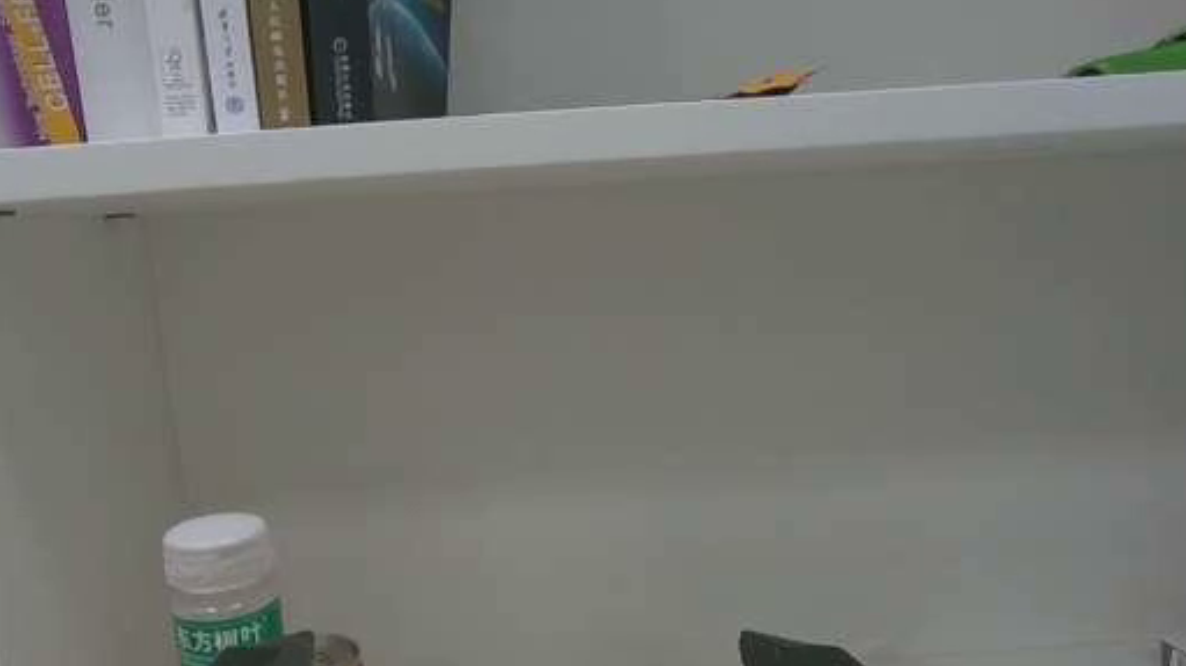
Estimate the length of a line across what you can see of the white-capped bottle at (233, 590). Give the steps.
True size ≈ 3.8 cm
Edge pixels: (169, 602), (275, 584)
Size in pixels = √((275 − 169)² + (602 − 584)²) = 108 px
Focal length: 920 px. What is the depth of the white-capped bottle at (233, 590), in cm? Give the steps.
Depth = focal length × true size ÷ size in pixels = 920 × 3.8 ÷ 108 = 32.4 cm
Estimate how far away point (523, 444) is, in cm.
58.3
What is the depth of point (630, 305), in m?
0.564
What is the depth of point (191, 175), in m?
0.313
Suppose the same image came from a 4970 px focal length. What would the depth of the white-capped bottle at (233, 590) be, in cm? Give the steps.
Depth = focal length × true size ÷ size in pixels = 4970 × 3.8 ÷ 108 = 174.9 cm
